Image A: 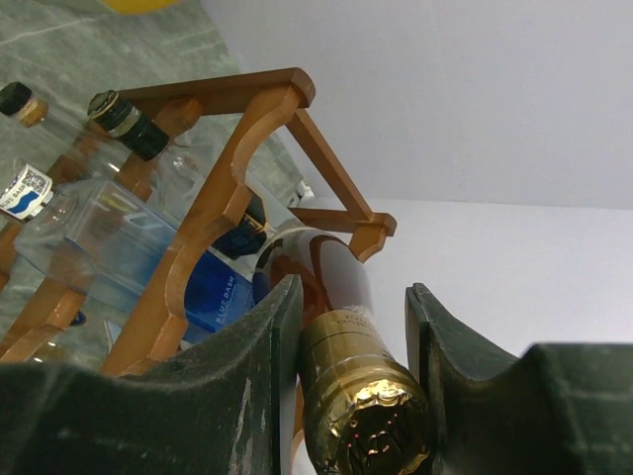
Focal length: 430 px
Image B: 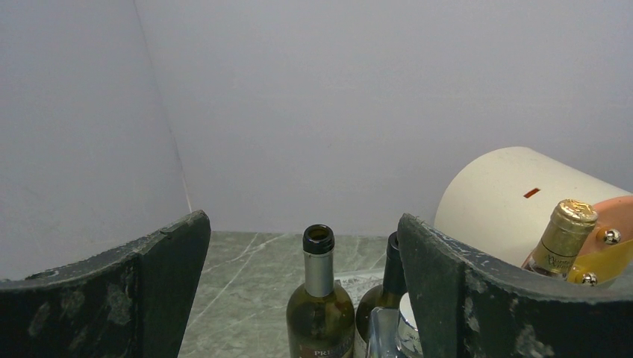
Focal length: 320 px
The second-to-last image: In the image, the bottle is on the left.
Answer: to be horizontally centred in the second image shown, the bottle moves left.
